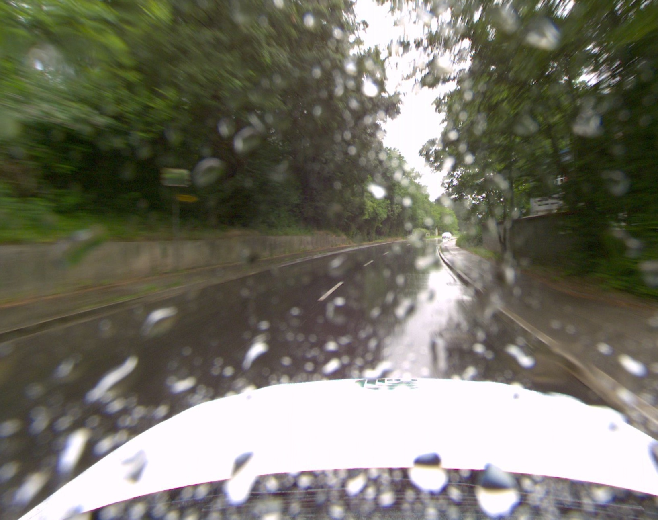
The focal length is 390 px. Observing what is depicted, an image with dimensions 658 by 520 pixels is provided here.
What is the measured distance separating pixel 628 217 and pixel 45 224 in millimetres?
13053

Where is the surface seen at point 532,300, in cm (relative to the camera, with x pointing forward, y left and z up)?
(772, -427, -84)

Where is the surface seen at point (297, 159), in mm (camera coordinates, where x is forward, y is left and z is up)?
(33764, 2550, 8594)

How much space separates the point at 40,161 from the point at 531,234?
610 inches

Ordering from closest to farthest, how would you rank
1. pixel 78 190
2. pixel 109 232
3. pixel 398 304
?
pixel 398 304 < pixel 109 232 < pixel 78 190

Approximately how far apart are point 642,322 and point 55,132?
12823 millimetres

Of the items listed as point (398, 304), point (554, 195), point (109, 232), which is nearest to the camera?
point (398, 304)

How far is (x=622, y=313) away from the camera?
6086mm

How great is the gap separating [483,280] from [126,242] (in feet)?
32.9

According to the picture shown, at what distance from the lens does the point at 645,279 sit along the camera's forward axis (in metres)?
7.28

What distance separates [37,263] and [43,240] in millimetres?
510

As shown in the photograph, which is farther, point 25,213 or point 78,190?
point 78,190

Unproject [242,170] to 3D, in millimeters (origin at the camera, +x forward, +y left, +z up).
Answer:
(19171, 3981, 4257)

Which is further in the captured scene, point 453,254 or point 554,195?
point 453,254

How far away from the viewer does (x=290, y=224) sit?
2818 cm

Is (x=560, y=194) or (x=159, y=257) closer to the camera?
(x=560, y=194)

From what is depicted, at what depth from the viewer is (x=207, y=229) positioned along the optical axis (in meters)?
17.1

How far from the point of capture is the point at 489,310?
728cm

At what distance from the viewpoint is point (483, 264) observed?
15045 mm

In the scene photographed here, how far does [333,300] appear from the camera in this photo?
29.5ft

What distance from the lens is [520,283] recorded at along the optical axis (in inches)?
381

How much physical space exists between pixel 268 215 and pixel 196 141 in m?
12.4

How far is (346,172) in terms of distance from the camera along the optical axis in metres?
36.0
